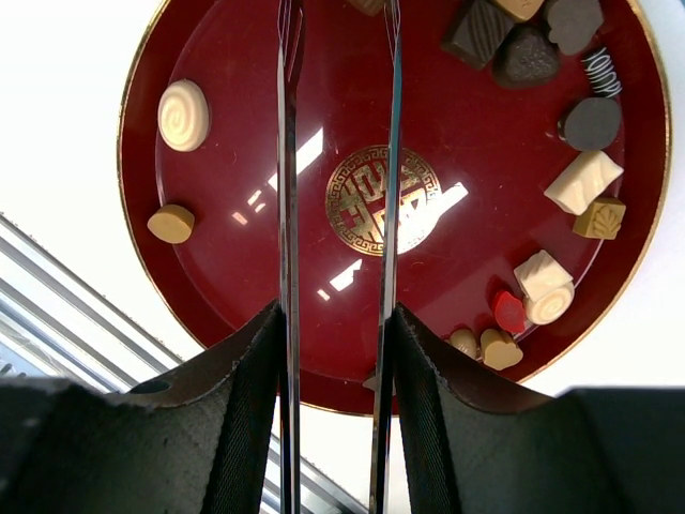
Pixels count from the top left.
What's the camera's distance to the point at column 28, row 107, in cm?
24.4 centimeters
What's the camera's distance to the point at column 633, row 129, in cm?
22.2 centimeters
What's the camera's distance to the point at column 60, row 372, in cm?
32.7 centimeters
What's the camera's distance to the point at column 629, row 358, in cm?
29.7 centimeters
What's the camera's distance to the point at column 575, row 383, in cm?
30.9 centimeters
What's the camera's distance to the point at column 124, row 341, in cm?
31.2 centimeters
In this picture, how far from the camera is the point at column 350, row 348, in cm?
30.1 centimeters
